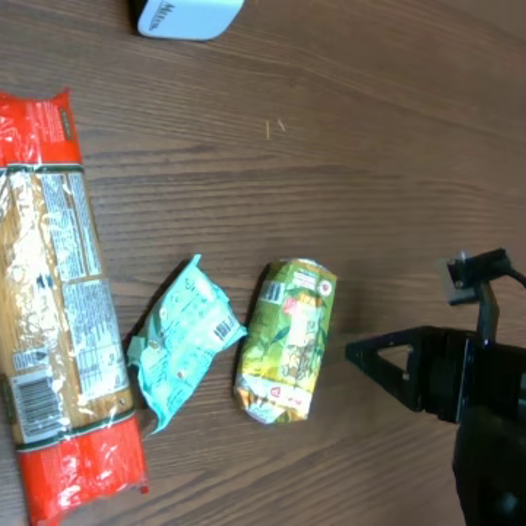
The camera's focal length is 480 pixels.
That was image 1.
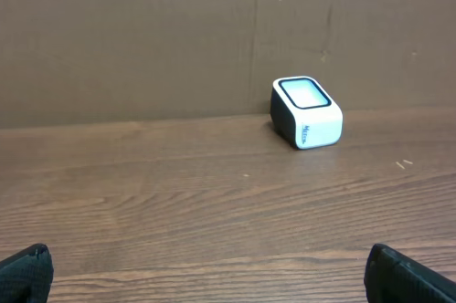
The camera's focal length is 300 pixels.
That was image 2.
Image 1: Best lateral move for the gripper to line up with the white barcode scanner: left.
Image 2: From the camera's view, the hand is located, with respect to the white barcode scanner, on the left.
